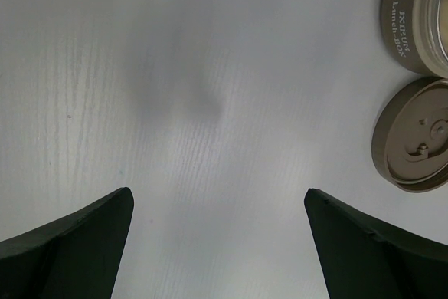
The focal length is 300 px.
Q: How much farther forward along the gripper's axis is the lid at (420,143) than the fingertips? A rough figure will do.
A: 0.13 m
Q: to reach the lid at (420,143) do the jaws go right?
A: Yep
